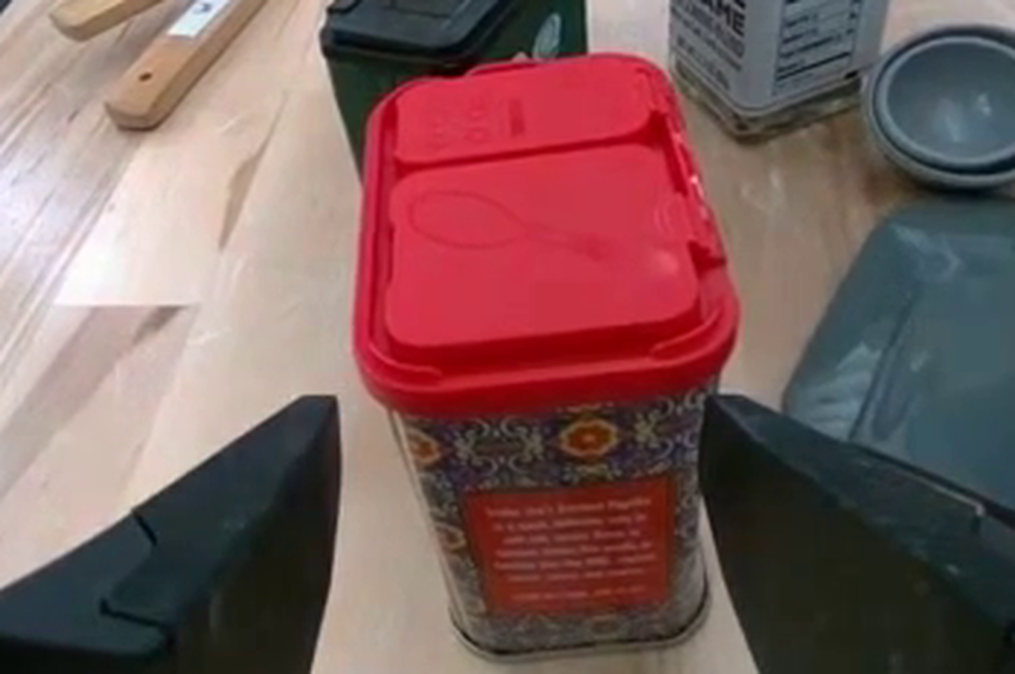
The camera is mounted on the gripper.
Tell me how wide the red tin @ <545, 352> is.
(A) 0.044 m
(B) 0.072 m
(A)
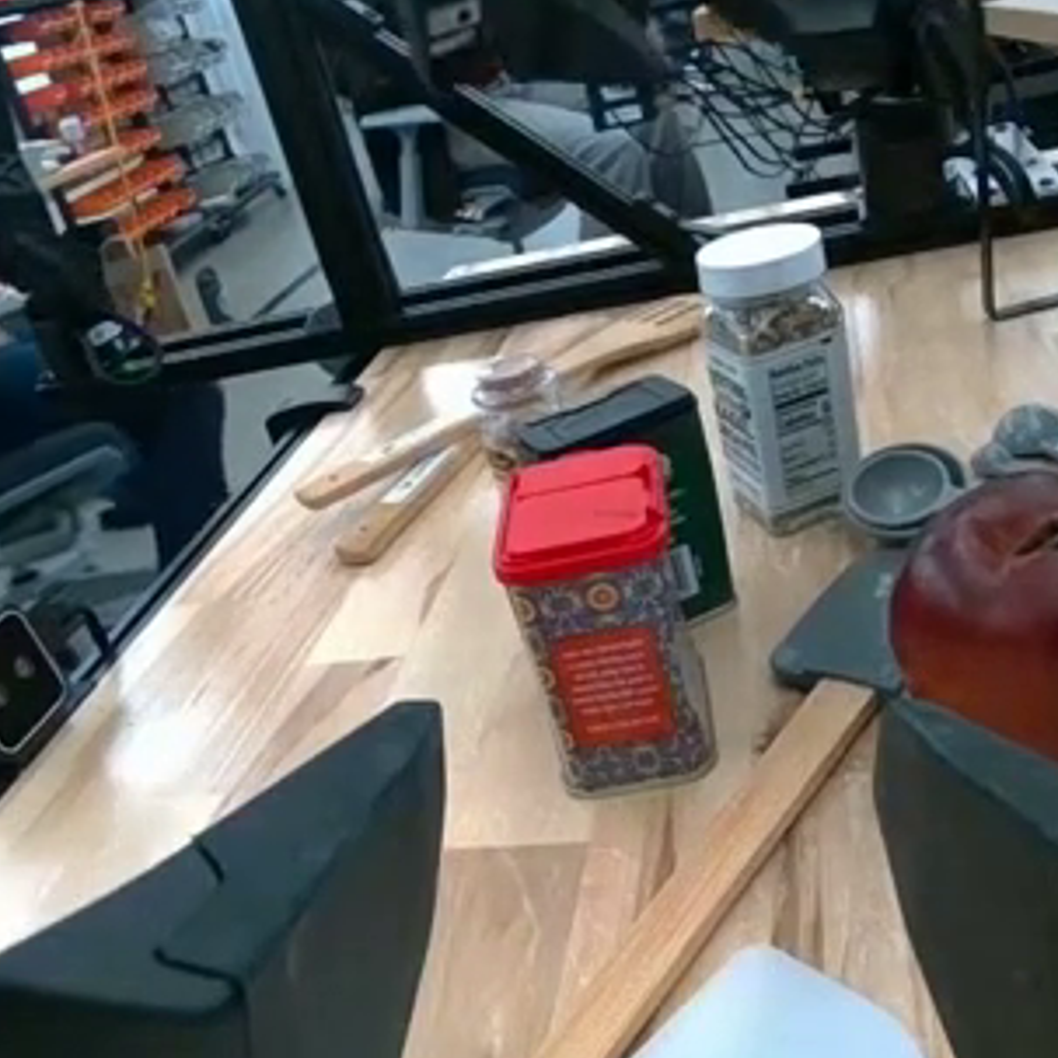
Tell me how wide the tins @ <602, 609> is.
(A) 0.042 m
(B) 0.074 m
(A)
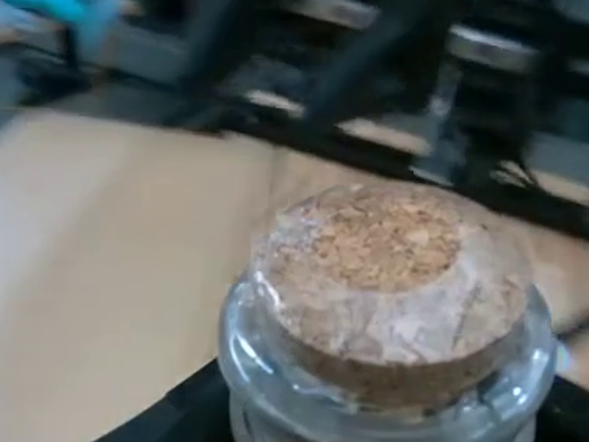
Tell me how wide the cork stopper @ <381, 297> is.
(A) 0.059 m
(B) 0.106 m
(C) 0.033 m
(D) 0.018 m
(C)
